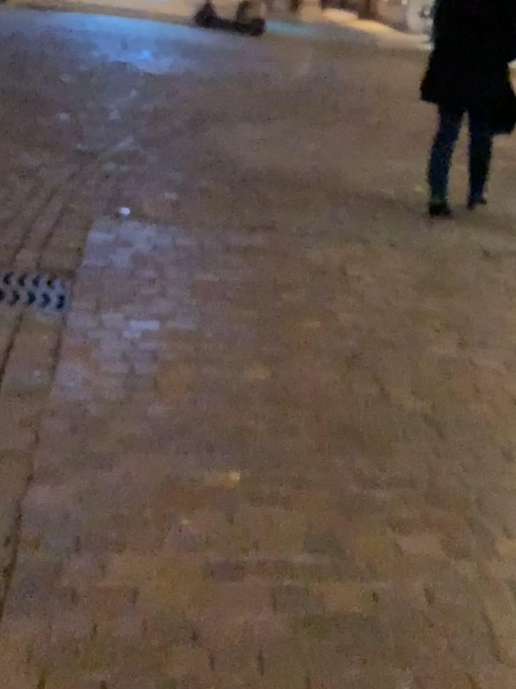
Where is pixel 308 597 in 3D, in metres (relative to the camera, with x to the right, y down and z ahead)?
(0.11, 0.55, 2.48)

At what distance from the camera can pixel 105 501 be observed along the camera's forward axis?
9.30ft

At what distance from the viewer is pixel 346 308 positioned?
178 inches

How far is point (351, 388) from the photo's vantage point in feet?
12.1

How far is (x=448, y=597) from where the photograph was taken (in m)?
2.52

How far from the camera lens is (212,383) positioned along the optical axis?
365cm

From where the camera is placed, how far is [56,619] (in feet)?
7.66

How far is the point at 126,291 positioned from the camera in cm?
448

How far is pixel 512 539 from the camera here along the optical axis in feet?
9.23

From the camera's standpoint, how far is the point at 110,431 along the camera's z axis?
3.24m
